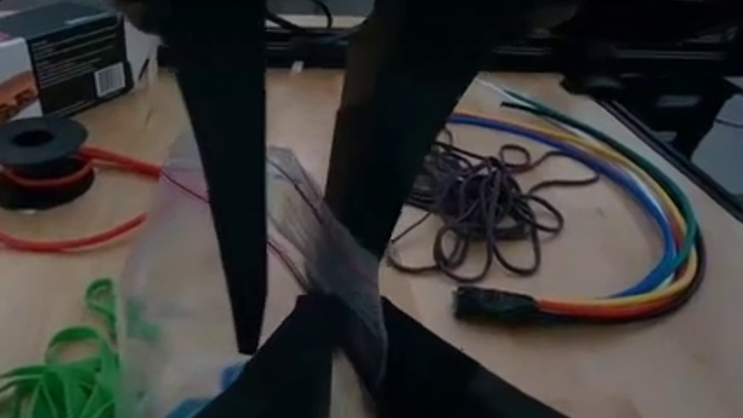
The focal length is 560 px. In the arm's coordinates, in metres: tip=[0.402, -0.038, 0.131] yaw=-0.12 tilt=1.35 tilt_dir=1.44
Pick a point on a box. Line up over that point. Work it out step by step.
Box: at (38, 63)
Where the gripper would land: (350, 321)
Offset right in the image ≈ -0.205 m
Offset up in the image ≈ 0.335 m
Image right, in the arm's axes = (cos(yaw), sin(yaw)) = (cos(-0.12), sin(-0.12)) = (0.993, -0.120)
Image up, in the arm's axes = (-sin(yaw), cos(yaw)) = (0.120, 0.993)
Move = offset right · image right + offset up · image up = -0.205 · (0.993, -0.120) + 0.335 · (0.120, 0.993) = (-0.163, 0.357) m
Goal = tip + move = (0.402, -0.038) + (-0.163, 0.357) = (0.239, 0.319) m
Distance to move = √((-0.163)² + 0.357²) = 0.392 m
Lined up already (within 0.02 m)? 0.392 ≥ 0.02, so no
